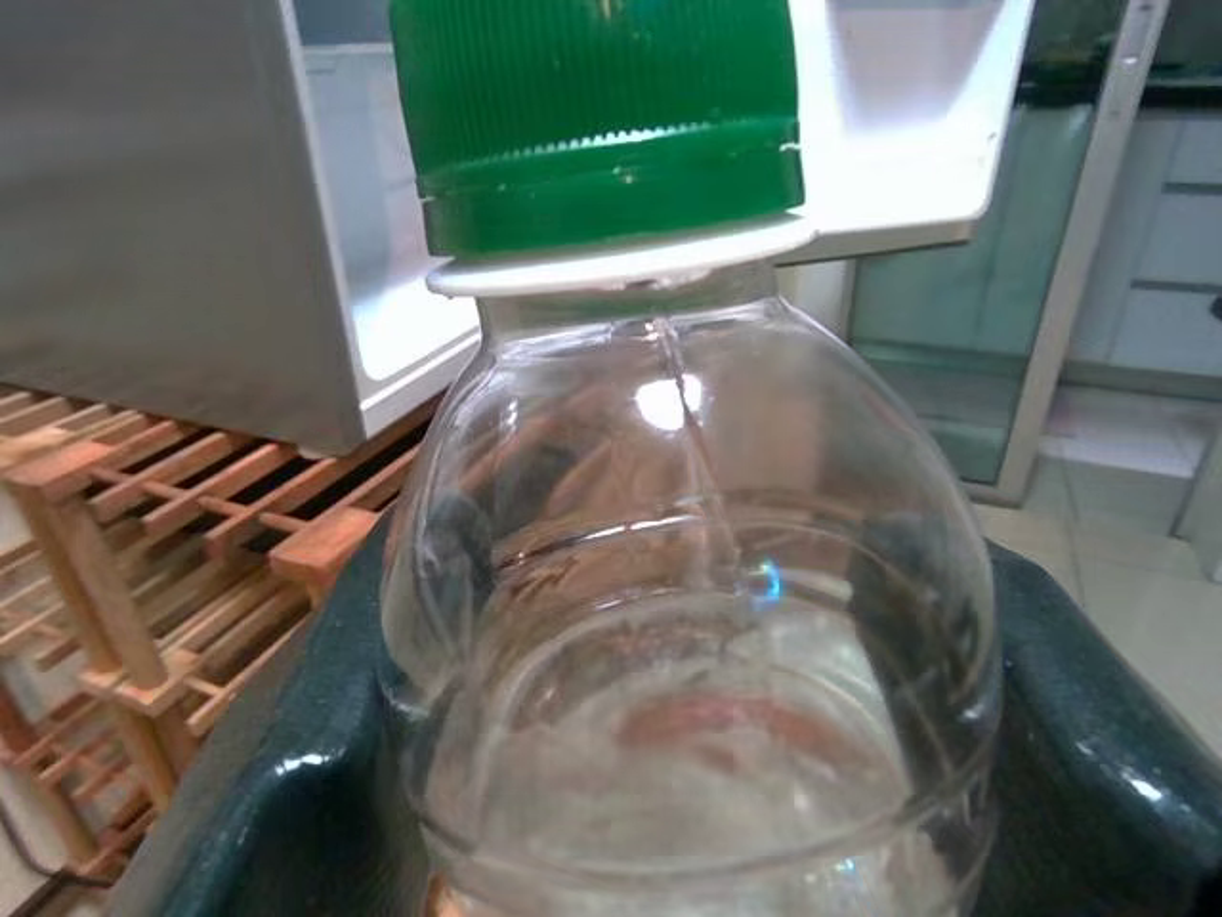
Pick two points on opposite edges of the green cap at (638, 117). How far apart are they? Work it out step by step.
Real span ~ 3.2 cm
Edges: (409, 130), (794, 109)
Span in the image = sqrt((794 - 409)**2 + (130 - 109)**2) = 386 px
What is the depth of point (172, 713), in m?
0.575
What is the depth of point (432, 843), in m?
0.066
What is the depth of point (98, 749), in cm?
75.9
